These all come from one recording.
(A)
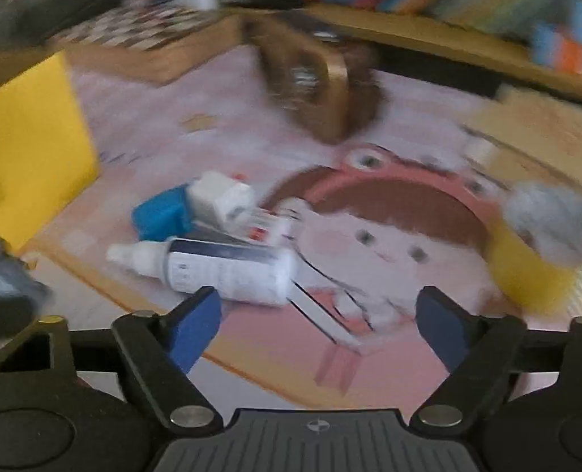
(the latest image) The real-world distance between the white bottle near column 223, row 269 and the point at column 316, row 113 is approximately 6.7 inches.
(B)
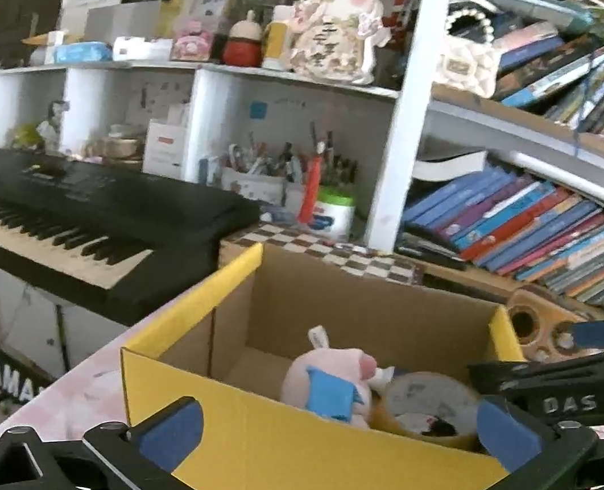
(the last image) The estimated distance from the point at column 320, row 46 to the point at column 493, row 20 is 11.3 inches.
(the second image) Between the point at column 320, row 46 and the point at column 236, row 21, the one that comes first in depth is the point at column 320, row 46.
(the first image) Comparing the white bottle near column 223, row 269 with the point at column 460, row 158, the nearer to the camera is the white bottle near column 223, row 269.
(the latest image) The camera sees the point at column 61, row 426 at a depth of 10.8 inches.
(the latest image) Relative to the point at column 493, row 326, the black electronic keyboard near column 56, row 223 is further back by 11.2 inches.
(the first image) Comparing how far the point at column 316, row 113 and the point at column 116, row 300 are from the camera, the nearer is the point at column 116, row 300.
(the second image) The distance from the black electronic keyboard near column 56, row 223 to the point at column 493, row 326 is 26.0 inches.
